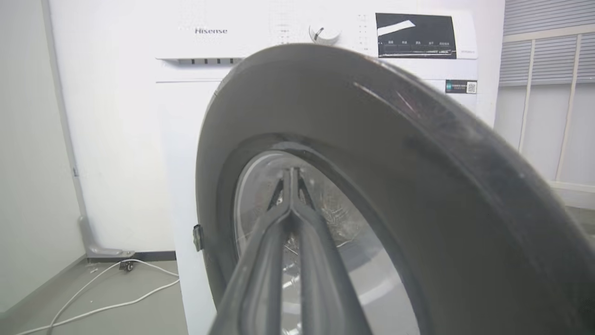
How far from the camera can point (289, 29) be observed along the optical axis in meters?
0.397

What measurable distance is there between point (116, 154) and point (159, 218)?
0.338m

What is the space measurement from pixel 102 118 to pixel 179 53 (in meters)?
0.835

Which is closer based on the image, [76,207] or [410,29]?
[410,29]

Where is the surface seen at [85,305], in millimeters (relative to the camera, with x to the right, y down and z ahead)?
(-802, 556, 810)

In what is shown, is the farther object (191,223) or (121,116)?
(121,116)

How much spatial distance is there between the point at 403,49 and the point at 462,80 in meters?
0.132

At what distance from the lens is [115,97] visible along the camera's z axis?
920mm

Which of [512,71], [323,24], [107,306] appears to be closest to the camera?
[323,24]

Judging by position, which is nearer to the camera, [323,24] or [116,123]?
[323,24]

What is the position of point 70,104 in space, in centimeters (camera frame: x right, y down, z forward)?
(-94.1, -22.7, 90.8)

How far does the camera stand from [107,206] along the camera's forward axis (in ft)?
3.333

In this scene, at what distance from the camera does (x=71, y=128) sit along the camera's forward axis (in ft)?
3.046

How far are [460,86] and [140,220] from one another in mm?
1285

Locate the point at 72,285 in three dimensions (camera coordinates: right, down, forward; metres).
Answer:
(-0.956, 0.539, 0.912)

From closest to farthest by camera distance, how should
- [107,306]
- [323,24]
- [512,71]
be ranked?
[323,24]
[107,306]
[512,71]

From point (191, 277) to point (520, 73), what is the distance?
2354 mm

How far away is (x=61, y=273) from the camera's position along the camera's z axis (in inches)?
34.37

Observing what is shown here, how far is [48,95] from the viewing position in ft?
2.720

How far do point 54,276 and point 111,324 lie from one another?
356mm

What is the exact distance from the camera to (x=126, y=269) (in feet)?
3.339

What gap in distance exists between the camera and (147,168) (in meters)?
0.995

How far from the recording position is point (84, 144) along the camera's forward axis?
0.948 m
